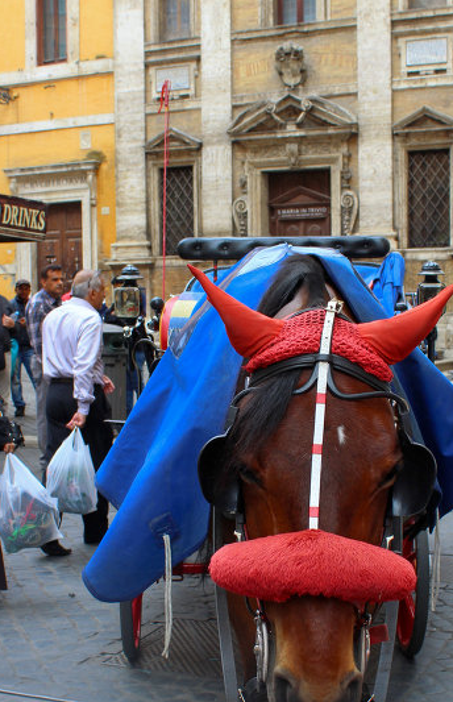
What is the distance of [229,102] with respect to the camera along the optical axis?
2100 cm

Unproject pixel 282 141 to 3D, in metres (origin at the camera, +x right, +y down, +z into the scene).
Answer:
(1.18, -4.38, 20.57)

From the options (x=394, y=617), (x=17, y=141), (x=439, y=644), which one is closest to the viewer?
(x=394, y=617)

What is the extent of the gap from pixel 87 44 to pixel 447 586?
19.6m

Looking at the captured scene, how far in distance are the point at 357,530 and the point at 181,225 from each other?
19723mm

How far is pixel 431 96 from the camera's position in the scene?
63.8 feet

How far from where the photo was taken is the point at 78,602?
18.0 feet

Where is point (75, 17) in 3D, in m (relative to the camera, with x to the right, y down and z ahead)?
(-3.46, -7.64, 22.85)

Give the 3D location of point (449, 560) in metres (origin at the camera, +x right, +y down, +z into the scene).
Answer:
(1.46, 1.37, 6.25)

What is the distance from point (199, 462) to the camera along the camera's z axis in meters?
2.63

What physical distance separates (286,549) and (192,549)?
3.63ft

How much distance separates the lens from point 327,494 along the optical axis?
2.30 m

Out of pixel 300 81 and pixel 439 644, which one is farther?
pixel 300 81

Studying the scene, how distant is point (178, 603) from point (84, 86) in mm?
19259

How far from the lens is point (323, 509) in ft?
7.48

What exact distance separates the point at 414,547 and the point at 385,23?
1691 centimetres

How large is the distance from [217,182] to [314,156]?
2.19 meters

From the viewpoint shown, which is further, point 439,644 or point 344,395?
point 439,644

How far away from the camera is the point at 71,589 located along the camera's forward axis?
5.76 metres

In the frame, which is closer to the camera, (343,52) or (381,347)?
(381,347)

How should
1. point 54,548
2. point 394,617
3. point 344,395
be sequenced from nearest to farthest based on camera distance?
point 344,395 < point 394,617 < point 54,548

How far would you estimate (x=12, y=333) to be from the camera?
1246 cm

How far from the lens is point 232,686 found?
2855 millimetres
